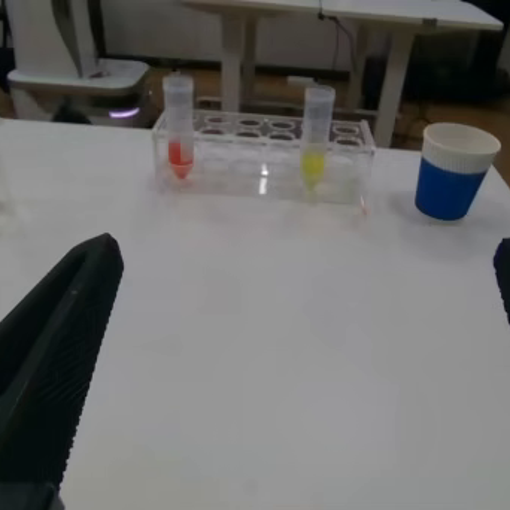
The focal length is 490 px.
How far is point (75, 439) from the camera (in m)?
0.311
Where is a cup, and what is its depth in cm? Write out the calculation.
Pixel: (460, 148)
Opposite edges: (451, 219), (464, 126)
Span in the image = sqrt((464 - 451)^2 + (219 - 126)^2) = 94 px
Actual span ≈ 10.1 cm
Depth = focal length * actual span / span in the image = 490 * 10.1 / 94 = 52.6 cm
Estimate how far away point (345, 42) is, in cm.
330.0
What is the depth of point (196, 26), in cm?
325.4
